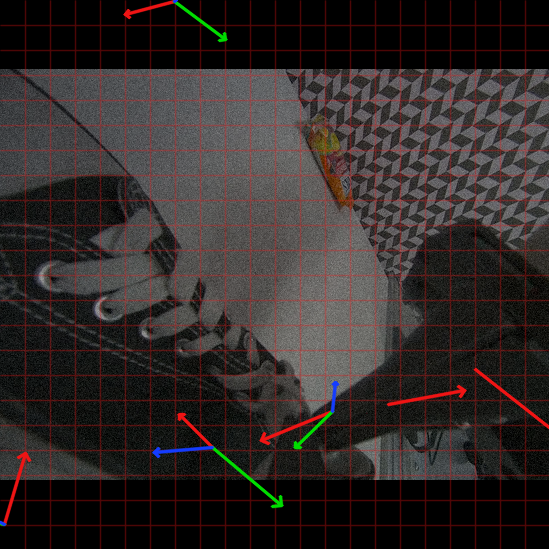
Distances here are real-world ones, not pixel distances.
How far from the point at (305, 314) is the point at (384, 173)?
approximately 0.429 m
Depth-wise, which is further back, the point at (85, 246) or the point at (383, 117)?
the point at (383, 117)
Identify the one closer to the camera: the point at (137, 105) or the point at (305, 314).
the point at (137, 105)
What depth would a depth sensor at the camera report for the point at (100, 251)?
approximately 0.084 m
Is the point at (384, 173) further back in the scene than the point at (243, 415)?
yes
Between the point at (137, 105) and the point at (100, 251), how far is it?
approximately 0.138 m
